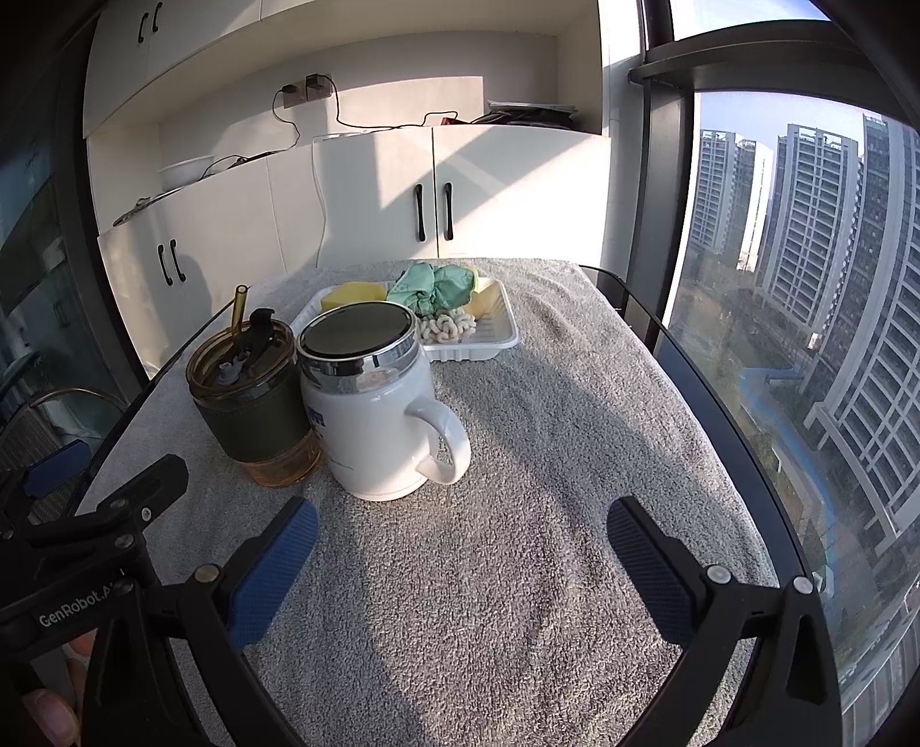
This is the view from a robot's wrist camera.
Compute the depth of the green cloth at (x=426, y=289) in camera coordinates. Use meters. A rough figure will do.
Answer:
Around 0.37 meters.
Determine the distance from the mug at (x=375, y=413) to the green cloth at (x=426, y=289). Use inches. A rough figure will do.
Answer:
Around 8 inches.
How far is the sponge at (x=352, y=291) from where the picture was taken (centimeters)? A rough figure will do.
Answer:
Around 42 centimeters.
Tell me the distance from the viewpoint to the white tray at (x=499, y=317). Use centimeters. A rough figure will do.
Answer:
Around 42 centimeters.
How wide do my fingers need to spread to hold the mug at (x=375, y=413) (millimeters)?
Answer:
Around 80 millimeters.
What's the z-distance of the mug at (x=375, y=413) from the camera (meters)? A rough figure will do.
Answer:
Around 0.20 meters.
